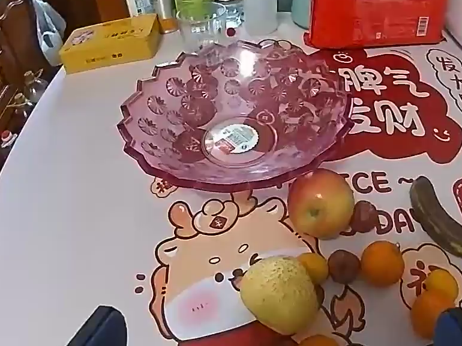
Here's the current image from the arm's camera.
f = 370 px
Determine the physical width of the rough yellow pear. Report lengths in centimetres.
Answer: 6.7 cm.
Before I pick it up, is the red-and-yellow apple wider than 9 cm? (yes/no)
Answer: No.
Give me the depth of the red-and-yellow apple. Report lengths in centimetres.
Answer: 35.3 cm.
